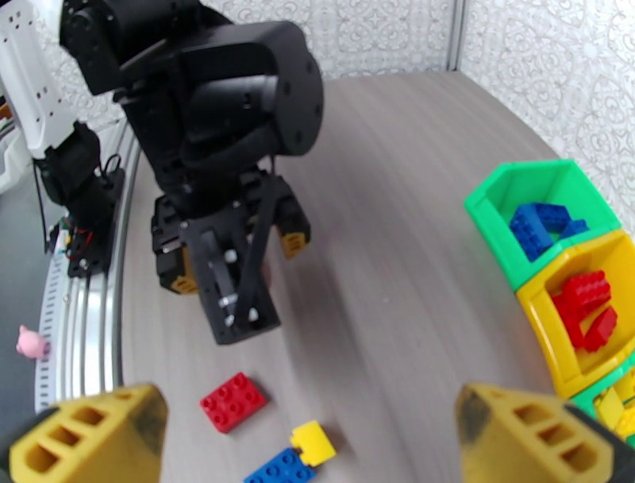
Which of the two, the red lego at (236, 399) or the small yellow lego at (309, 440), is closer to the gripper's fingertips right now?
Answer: The small yellow lego.
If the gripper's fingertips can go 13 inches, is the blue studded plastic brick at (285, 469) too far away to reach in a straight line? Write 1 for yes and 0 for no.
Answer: 0
